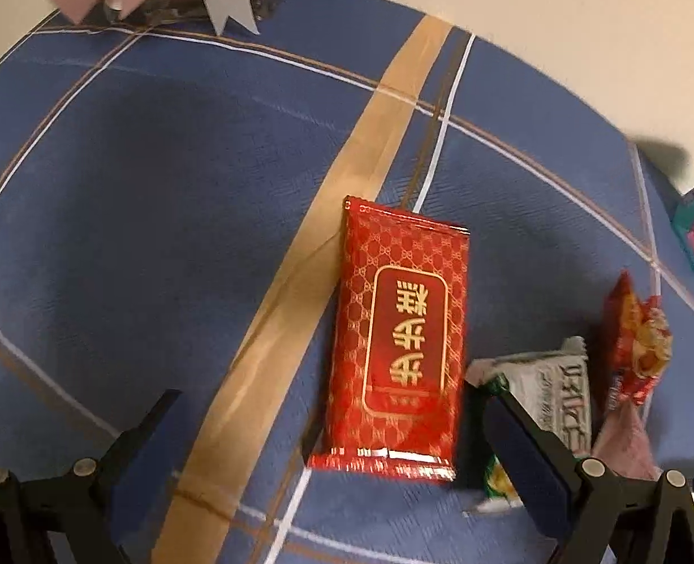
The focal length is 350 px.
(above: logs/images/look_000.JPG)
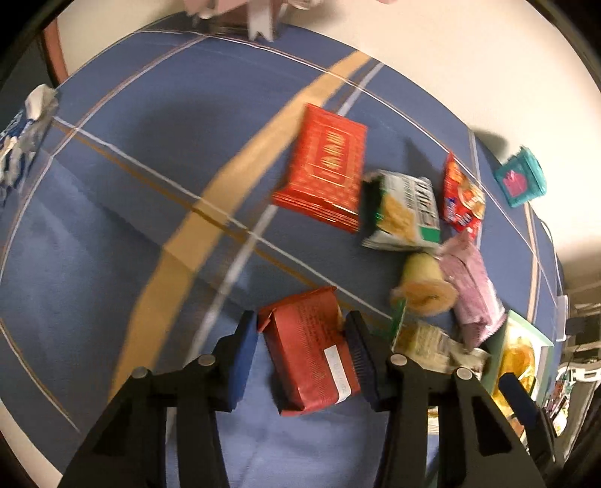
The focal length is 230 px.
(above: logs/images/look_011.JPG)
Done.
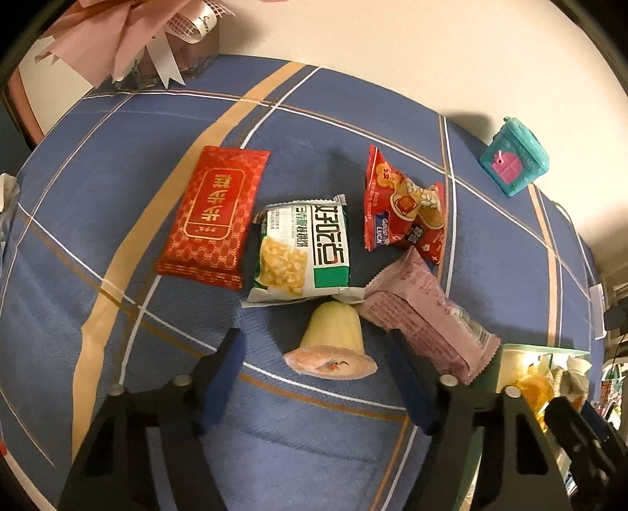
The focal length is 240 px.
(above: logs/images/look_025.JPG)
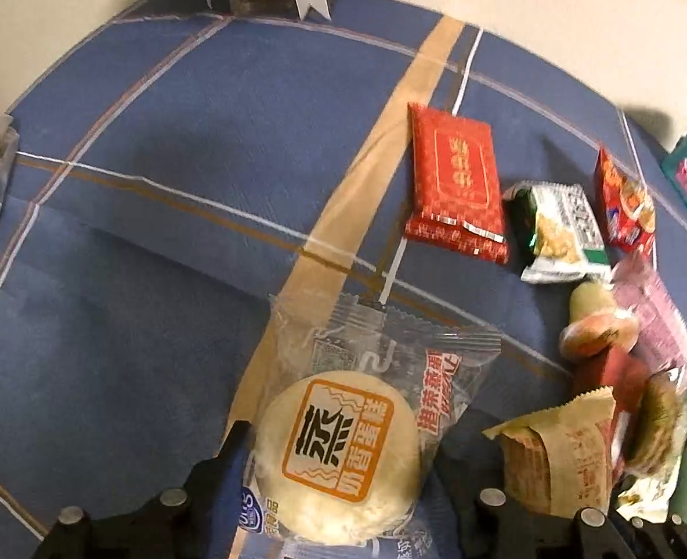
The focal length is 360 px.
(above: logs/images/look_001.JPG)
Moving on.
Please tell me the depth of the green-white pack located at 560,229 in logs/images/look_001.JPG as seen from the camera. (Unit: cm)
I'd estimate 17.4 cm.
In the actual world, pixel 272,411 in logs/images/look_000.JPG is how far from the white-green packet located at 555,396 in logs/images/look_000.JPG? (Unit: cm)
It's about 11.6 cm.
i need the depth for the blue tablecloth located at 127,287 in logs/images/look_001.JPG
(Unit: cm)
I'd estimate 15.9 cm.
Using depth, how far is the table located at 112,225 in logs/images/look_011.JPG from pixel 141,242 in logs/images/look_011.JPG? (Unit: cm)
Just about 3.0 cm.
